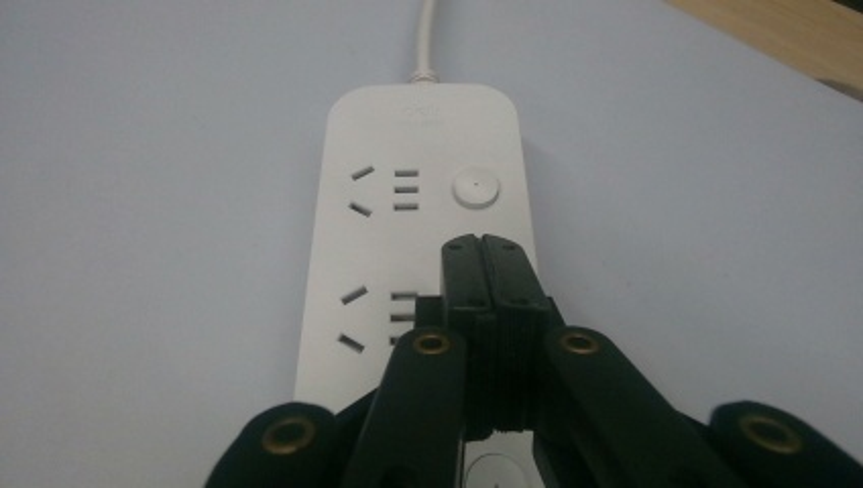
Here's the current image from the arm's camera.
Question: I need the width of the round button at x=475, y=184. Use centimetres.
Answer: 1.5 centimetres

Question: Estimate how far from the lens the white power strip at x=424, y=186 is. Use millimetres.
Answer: 142 millimetres

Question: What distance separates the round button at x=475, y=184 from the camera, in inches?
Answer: 5.5 inches

